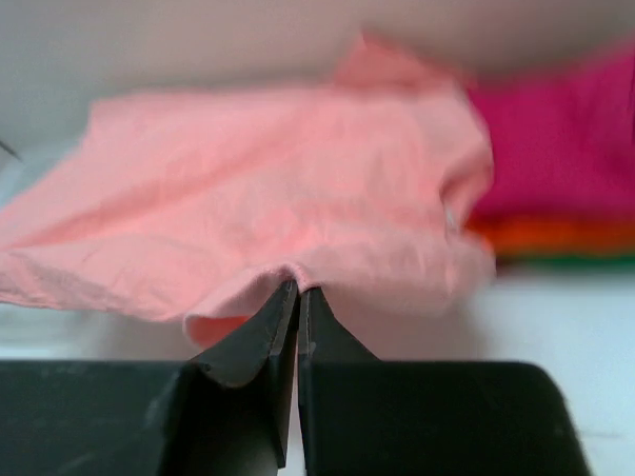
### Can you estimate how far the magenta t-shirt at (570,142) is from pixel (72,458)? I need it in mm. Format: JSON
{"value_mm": 468}

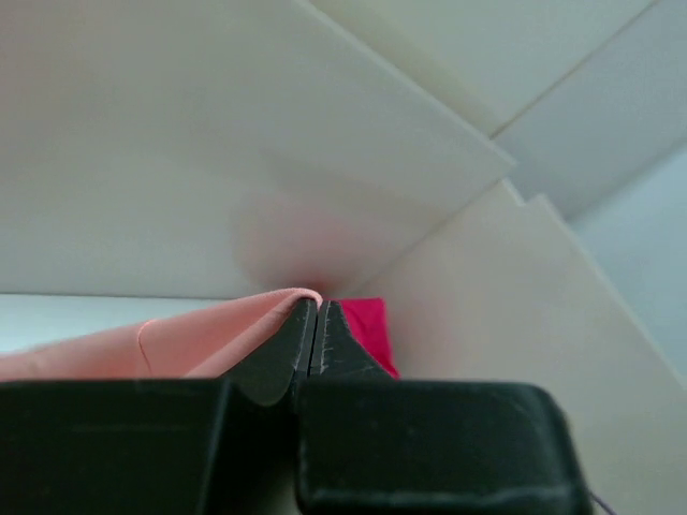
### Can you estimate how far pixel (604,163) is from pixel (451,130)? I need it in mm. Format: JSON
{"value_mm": 656}

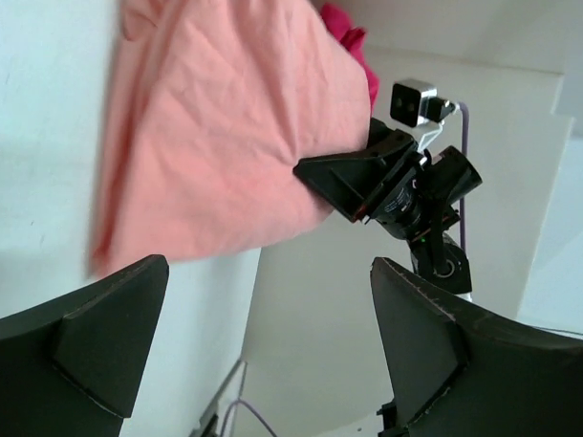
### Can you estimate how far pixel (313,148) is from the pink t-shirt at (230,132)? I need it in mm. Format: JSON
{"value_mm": 99}

